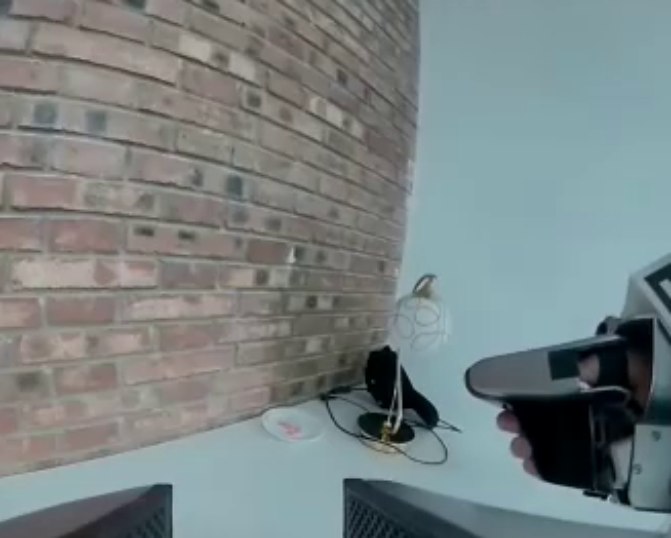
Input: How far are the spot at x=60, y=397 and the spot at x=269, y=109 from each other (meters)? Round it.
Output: 0.67 m
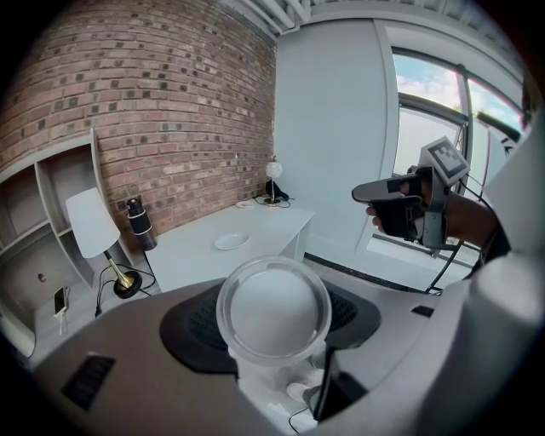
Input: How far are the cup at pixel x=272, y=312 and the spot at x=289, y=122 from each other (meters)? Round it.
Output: 1.44 m
